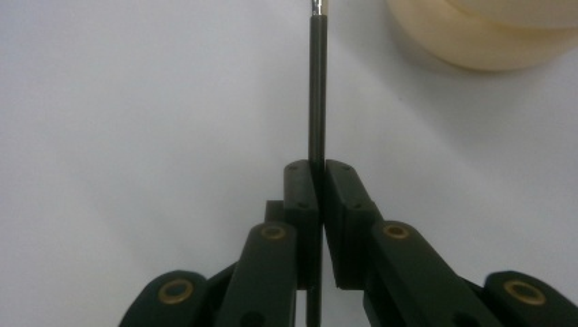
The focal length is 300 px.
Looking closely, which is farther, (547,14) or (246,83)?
(246,83)

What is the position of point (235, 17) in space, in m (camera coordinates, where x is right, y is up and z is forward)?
(-0.030, 0.081, 0.164)

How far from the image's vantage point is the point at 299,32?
15.9cm

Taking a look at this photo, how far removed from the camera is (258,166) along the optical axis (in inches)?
6.01

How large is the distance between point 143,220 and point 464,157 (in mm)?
165

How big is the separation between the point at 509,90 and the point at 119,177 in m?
0.205

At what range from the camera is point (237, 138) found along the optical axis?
0.155 metres

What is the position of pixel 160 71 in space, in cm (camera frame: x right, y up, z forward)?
(-7.1, 5.1, 16.4)

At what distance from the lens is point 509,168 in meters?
0.142

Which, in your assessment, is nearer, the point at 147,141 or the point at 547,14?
the point at 547,14

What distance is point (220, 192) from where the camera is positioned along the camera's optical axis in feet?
0.501

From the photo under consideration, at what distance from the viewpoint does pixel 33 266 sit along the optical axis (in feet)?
0.514

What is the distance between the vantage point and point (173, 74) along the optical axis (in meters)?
0.163

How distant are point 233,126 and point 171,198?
0.050 m

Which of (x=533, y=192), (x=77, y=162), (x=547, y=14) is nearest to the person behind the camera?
(x=547, y=14)

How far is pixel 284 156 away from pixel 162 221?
7.2cm

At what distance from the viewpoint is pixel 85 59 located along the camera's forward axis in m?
0.169
